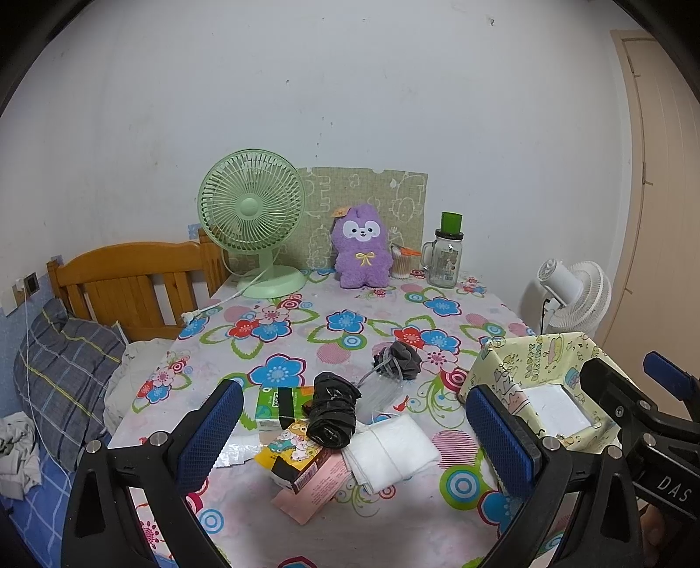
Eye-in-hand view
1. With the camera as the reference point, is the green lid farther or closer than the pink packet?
Farther
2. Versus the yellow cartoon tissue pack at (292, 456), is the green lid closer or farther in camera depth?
Farther
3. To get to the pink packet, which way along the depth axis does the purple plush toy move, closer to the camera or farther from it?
Closer
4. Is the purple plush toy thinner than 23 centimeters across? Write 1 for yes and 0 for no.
1
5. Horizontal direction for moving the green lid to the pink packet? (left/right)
Left
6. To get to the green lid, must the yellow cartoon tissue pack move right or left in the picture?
Right
